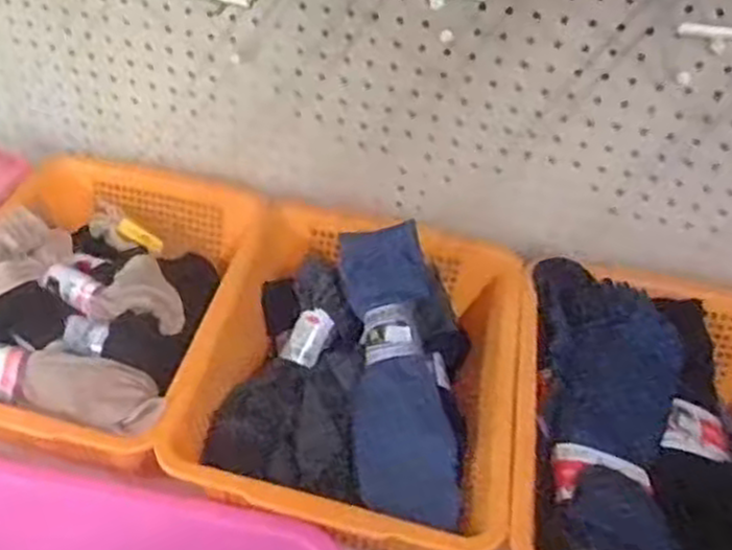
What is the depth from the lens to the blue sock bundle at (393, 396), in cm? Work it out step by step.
Edges: (395, 225), (417, 524)
Physical size across the line of sight ≈ 27.7 cm
Size in the image = sqrt((417 - 395)^2 + (524 - 225)^2) = 300 px
Focal length ≈ 810 px
Distance = focal length * physical size / size in the image = 810 * 27.7 / 300 = 74.8 cm
